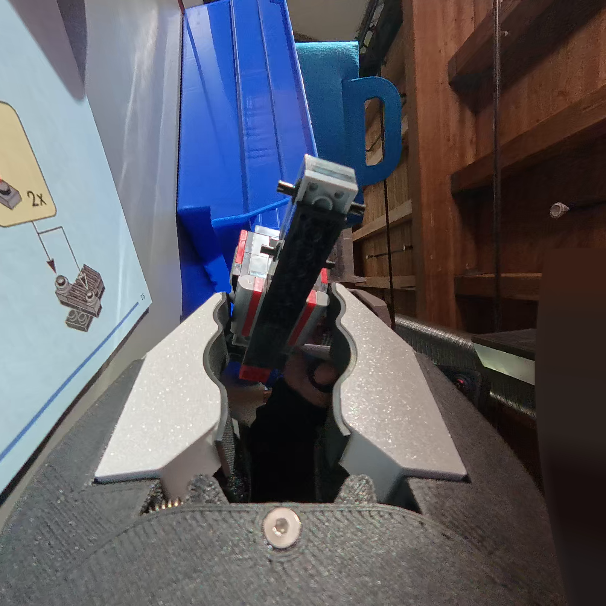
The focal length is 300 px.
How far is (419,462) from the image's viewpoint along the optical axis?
6.4 centimetres

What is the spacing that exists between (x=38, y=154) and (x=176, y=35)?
0.285 m

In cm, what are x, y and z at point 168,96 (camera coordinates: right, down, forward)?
(-10.2, -15.4, 23.1)

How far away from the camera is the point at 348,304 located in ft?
0.390

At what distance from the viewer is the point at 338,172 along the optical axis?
94 millimetres

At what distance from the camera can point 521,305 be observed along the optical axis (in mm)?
3358

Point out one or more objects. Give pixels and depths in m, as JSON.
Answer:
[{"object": "lego assembly", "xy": [294, 271], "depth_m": 0.110}]

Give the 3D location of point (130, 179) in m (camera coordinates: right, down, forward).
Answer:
(-0.083, -0.059, 0.143)

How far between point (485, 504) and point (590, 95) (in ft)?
10.712

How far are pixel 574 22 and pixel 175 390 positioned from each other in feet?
13.216

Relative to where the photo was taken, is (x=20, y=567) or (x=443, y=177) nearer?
(x=20, y=567)

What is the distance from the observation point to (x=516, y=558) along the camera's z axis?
50 mm

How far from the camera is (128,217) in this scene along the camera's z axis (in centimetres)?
13.6

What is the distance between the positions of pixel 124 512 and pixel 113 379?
67 mm

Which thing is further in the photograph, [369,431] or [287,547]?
[369,431]

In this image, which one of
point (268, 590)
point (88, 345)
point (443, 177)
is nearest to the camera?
point (268, 590)

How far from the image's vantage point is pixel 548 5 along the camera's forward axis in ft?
9.407

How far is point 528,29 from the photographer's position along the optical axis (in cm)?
310.6
